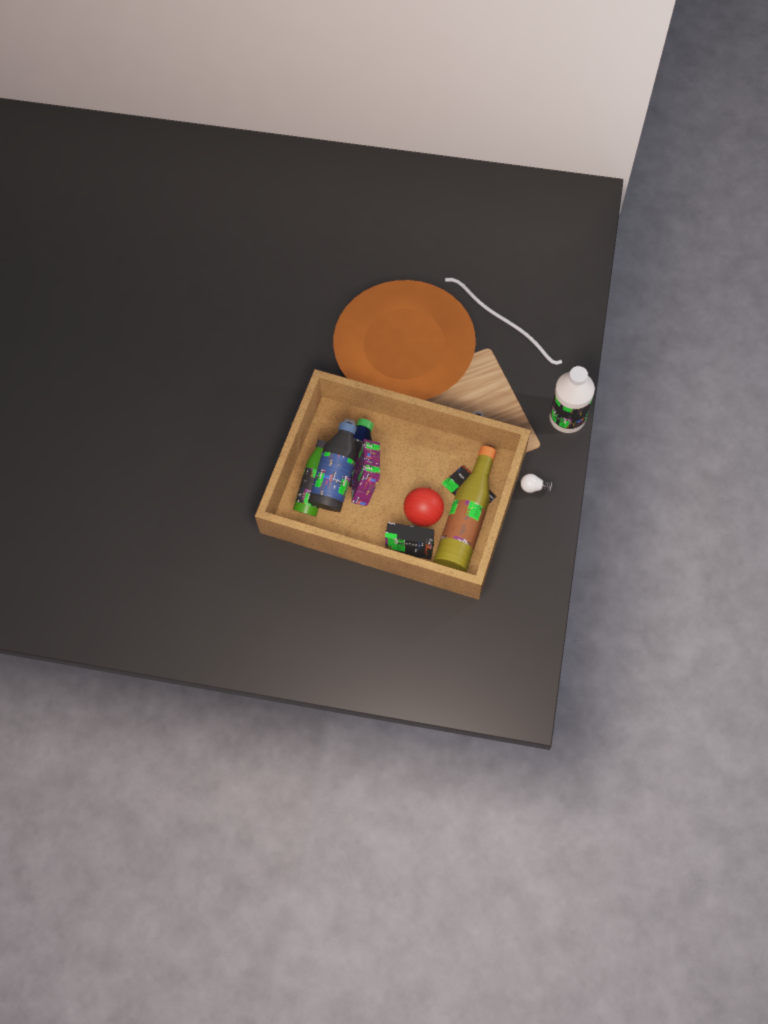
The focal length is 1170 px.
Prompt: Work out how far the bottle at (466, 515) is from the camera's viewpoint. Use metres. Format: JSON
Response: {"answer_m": 1.98}

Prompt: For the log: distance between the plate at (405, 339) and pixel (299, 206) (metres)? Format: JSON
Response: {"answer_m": 0.38}

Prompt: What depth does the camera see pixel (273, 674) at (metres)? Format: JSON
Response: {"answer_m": 1.95}

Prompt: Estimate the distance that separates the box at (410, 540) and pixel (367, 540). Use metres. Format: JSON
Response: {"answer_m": 0.11}

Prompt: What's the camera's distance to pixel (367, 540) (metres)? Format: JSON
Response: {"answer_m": 2.03}

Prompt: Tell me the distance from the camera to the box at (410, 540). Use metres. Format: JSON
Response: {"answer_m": 1.95}

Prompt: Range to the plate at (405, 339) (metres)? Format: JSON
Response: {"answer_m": 2.19}

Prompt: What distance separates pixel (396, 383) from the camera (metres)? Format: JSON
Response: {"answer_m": 2.15}

